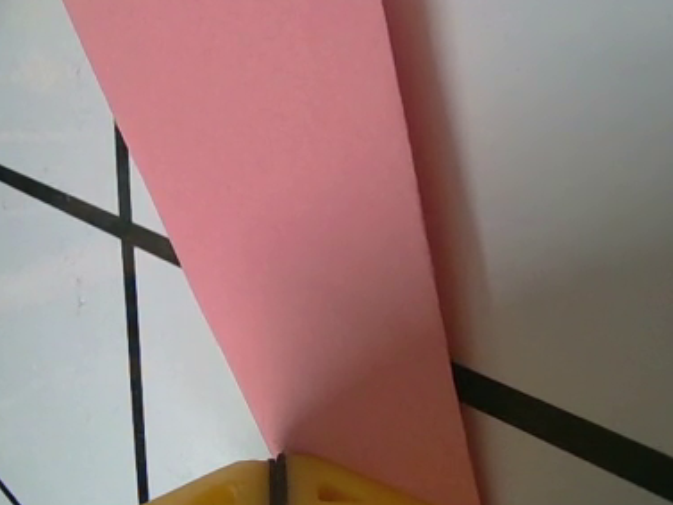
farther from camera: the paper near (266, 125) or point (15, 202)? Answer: point (15, 202)
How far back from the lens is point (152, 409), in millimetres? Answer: 122 mm
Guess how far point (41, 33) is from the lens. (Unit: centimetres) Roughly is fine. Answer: 12 cm
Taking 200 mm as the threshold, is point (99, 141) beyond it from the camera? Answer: no
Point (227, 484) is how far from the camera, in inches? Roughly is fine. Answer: 3 in
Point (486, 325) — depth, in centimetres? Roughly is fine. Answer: 7 cm
